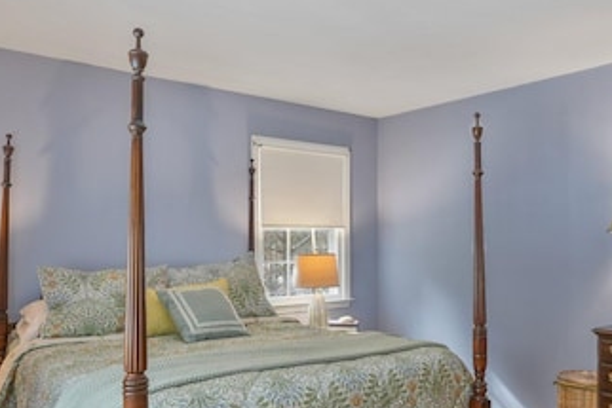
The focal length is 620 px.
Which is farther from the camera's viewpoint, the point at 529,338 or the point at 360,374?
the point at 529,338

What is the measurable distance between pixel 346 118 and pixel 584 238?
2.30 m

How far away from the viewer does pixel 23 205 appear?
3928 mm

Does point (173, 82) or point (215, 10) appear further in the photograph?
point (173, 82)

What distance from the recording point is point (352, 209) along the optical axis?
526 cm

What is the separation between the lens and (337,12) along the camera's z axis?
123 inches

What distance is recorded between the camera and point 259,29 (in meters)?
3.40

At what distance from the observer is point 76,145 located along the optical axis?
162 inches

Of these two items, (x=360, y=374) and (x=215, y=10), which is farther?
(x=215, y=10)

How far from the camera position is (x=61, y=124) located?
407 cm

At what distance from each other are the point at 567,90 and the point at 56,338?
3.39 m

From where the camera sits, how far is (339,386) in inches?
91.8

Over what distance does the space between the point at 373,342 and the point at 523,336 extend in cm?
174

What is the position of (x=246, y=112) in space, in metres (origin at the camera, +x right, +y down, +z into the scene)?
(-0.41, -0.66, 4.77)

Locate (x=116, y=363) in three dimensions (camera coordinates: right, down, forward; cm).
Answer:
(-77, 67, 268)

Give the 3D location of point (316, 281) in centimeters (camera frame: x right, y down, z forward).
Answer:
(9, 57, 451)

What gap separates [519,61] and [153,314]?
263 centimetres

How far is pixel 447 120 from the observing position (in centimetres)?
481

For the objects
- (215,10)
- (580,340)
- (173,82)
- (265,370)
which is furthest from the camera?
(173,82)

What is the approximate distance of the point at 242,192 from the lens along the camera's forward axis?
4.68 m

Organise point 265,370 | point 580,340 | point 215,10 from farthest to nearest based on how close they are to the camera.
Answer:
point 580,340 → point 215,10 → point 265,370

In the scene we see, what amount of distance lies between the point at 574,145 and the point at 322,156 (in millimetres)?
2037

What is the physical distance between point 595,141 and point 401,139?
5.88 ft
